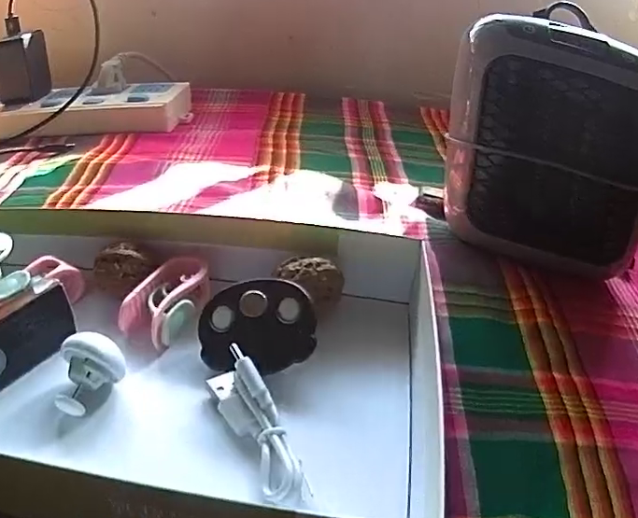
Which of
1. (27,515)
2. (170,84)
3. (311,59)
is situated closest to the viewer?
(27,515)

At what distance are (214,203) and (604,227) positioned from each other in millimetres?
223

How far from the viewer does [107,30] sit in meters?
0.570

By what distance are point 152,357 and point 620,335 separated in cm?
23.0

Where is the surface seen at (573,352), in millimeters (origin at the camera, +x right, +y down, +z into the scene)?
(121, 37, 252)

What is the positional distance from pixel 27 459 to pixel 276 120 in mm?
404

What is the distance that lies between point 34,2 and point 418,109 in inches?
16.90

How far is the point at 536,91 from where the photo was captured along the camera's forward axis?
0.264 meters

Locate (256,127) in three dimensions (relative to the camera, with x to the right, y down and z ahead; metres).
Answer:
(-0.049, -0.112, 0.475)

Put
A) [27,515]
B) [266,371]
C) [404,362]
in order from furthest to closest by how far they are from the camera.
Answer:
[404,362], [266,371], [27,515]

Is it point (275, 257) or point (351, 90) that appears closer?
point (275, 257)

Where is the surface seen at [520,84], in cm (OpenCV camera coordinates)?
(10.1, -9.0, 26.6)

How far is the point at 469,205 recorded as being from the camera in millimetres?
301

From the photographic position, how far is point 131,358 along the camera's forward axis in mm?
219

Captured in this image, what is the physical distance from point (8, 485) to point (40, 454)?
0.037 m

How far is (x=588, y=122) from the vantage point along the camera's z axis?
10.29 inches

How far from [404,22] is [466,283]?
36.5cm

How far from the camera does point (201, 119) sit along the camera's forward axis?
486 mm

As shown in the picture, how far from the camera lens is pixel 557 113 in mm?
265

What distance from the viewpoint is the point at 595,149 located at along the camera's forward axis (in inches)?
10.45

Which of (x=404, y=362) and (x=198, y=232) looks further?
(x=198, y=232)

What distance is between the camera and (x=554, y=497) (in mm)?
180
